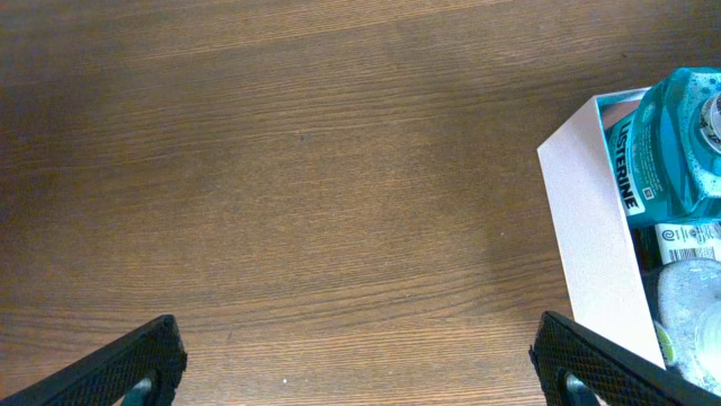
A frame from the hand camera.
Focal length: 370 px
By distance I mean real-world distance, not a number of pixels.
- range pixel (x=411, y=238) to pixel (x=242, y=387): 185 millimeters
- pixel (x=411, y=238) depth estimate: 308 millimeters
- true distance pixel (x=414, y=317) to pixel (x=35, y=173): 395 millimeters
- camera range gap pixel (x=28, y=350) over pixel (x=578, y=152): 82 millimeters
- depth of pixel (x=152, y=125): 359 millimeters
